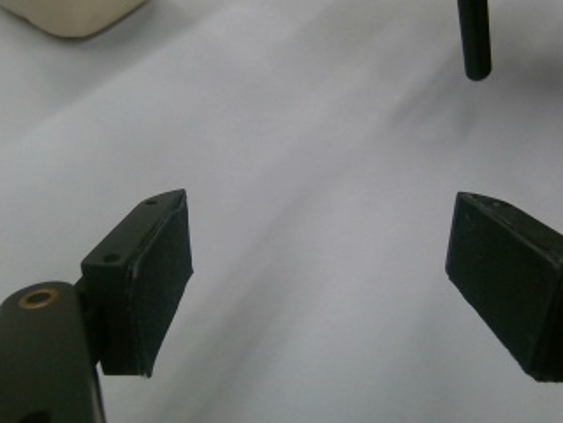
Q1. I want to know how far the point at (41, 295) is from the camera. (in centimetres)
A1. about 7.0 centimetres

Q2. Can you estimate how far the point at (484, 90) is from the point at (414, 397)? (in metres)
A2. about 0.197 metres

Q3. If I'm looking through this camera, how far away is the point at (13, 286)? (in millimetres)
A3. about 147 millimetres

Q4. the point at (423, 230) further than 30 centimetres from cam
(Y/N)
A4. N

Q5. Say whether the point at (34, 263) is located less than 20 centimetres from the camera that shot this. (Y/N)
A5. Y

